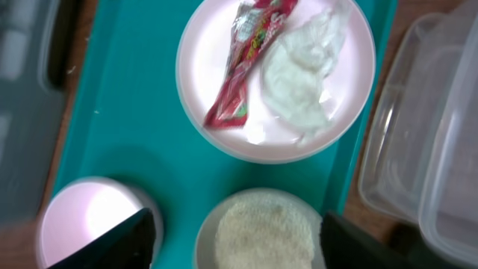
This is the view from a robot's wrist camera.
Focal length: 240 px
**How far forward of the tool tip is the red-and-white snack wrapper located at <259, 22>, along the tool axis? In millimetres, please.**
Projected onto the approach axis, the distance from the fingertips to the red-and-white snack wrapper located at <259, 22> comes to 163 millimetres.

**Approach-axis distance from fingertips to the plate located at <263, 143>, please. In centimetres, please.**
The approach depth from the fingertips to the plate located at <263, 143> is about 14.6 centimetres.

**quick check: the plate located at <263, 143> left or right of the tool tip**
Horizontally, the plate located at <263, 143> is offset from the gripper to the right.

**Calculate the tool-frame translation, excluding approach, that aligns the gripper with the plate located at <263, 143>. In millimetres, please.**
To center the plate located at <263, 143> on the tool axis, the gripper moves 26 millimetres right and 39 millimetres down.

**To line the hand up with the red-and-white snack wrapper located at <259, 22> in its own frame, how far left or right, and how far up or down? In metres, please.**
Aligning the claw with the red-and-white snack wrapper located at <259, 22> in the gripper's own frame takes 0.019 metres right and 0.072 metres up.

